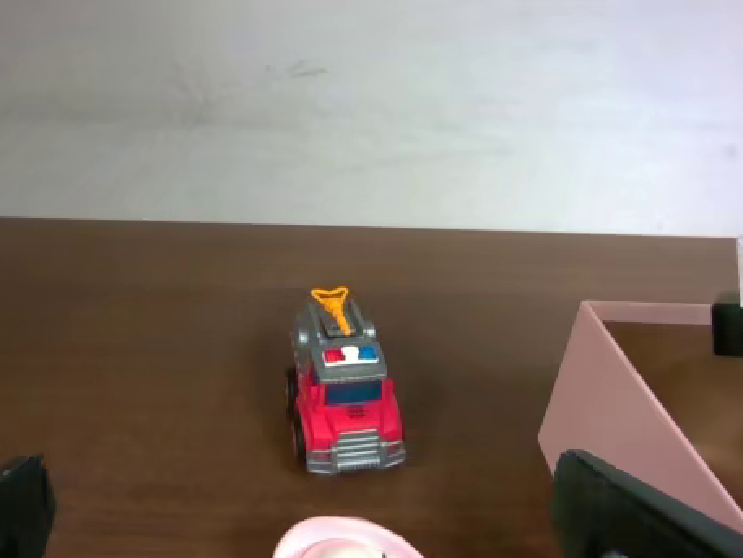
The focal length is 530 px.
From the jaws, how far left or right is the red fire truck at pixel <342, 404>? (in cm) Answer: About 2.1 centimetres right, I think.
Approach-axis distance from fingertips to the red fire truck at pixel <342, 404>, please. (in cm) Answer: 16.9 centimetres more.
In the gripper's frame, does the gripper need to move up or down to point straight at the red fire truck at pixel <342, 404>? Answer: You'd move down.
